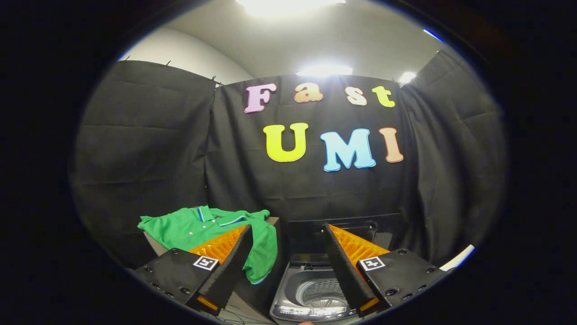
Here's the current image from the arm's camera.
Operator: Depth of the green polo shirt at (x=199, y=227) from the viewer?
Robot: Around 30.8 cm.
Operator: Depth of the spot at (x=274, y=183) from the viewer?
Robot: Around 101.7 cm.
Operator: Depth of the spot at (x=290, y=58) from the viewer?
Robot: Around 195.3 cm.
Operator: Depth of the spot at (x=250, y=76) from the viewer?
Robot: Around 238.2 cm.
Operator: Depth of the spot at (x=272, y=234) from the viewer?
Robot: Around 34.1 cm.
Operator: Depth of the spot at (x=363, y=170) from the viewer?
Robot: Around 92.0 cm.
